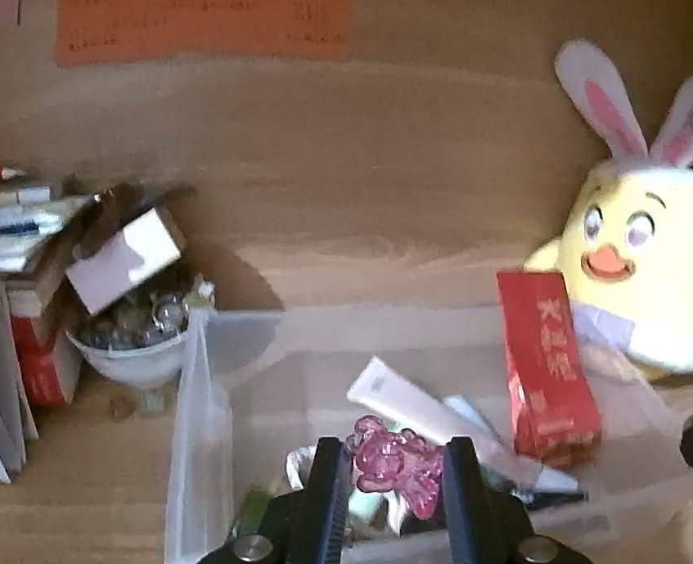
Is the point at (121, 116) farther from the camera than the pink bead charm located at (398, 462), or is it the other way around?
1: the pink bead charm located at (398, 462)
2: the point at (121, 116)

2

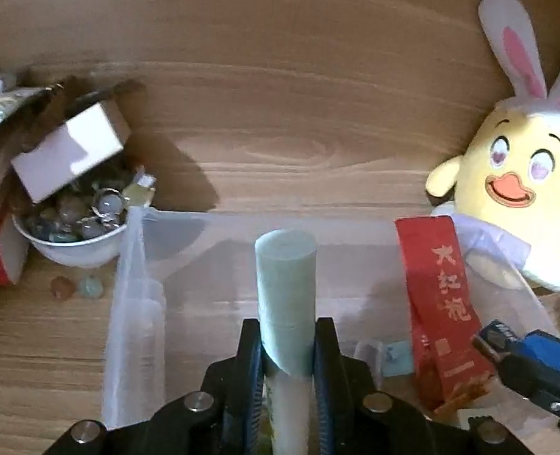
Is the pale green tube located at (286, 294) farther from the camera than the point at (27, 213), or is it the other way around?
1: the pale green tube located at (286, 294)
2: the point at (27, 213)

2

